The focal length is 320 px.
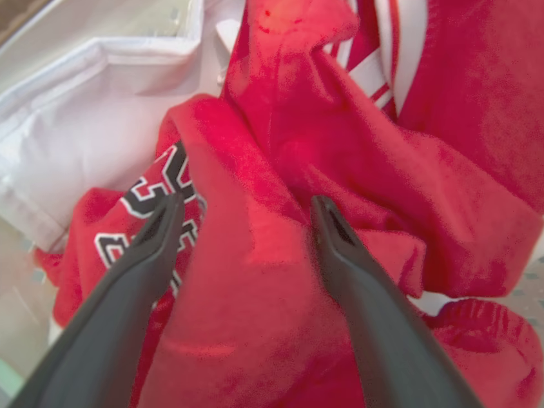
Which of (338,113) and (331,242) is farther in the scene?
(338,113)

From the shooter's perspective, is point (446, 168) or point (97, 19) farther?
point (446, 168)

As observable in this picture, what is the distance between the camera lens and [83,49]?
92mm

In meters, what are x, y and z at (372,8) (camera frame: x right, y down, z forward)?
(0.041, -0.079, 0.126)

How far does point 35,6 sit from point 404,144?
0.397 feet

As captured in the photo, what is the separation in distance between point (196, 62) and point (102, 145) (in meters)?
0.052

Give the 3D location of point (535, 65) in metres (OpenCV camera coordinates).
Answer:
(0.080, -0.042, 0.099)

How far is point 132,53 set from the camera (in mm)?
107

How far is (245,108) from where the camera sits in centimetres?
11.6

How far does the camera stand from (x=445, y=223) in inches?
4.66

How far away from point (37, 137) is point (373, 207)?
0.122 meters

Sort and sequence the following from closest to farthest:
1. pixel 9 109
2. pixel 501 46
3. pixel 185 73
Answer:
pixel 9 109, pixel 501 46, pixel 185 73

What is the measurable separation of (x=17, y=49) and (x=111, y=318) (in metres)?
0.077

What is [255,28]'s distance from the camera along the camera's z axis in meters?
0.101

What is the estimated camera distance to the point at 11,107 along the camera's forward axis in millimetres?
81

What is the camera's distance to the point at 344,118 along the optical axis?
115mm

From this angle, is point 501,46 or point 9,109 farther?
point 501,46

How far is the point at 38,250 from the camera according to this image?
0.105 meters

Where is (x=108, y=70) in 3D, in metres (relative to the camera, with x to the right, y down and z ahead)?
(-0.057, -0.047, 0.103)

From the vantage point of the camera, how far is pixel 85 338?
0.058 metres

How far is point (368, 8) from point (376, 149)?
61 mm

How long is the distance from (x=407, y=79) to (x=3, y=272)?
163 mm

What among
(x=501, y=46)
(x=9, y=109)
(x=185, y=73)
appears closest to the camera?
(x=9, y=109)
